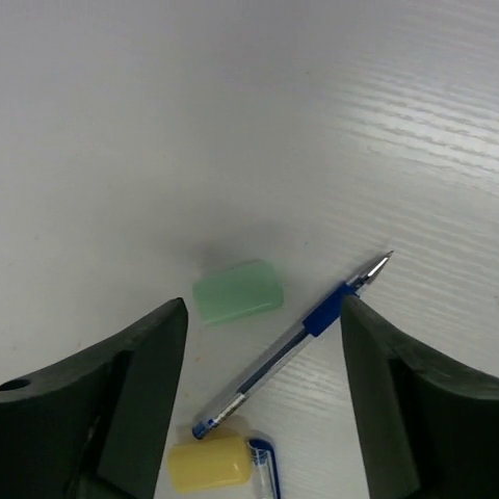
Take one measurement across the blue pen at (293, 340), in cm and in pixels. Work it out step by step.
Physical size: about 13.9 cm
Opposite edges: (192, 432), (392, 253)
Size in pixels = sqrt((392 - 192)^2 + (432 - 253)^2) = 268 px
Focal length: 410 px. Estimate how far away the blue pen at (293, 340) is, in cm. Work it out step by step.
Distance from the camera = focal length * physical size / size in pixels = 410 * 13.9 / 268 = 21.3 cm
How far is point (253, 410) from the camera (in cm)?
21.3
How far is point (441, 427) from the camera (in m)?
0.06
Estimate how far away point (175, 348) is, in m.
0.13
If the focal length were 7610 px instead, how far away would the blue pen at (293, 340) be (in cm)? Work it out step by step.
Distance from the camera = focal length * physical size / size in pixels = 7610 * 13.9 / 268 = 394.7 cm
